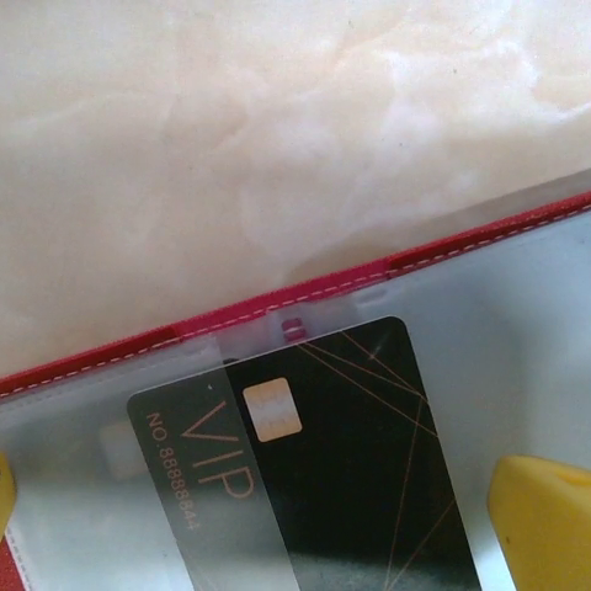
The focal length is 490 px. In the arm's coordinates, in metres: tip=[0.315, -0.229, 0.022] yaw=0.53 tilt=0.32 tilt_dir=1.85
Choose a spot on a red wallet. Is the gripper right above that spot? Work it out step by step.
Red wallet: at (473, 294)
Going straight down, the gripper lands at: (249, 473)
Gap right in the image ≈ 0.044 m
Gap up in the image ≈ 0.036 m
Image right, in the arm's axes = (cos(yaw), sin(yaw)) = (cos(0.53), sin(0.53)) = (0.863, 0.506)
Image up, in the arm's axes = (-sin(yaw), cos(yaw)) = (-0.506, 0.863)
Move = gap right × image right + gap up × image up = 0.044 × (0.863, 0.506) + 0.036 × (-0.506, 0.863) = (0.020, 0.053) m
Target = tip + move = (0.315, -0.229) + (0.020, 0.053) = (0.335, -0.176) m
Distance to move = √(0.020² + 0.053²) = 0.057 m
Lined up (within 0.02 m)? 0.057 ≥ 0.02, so no
